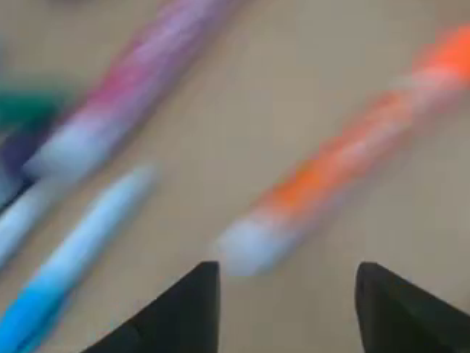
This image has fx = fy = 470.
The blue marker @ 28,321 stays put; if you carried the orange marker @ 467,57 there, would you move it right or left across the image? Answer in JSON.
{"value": "left"}

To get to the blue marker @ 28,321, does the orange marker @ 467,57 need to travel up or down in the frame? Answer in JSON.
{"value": "down"}

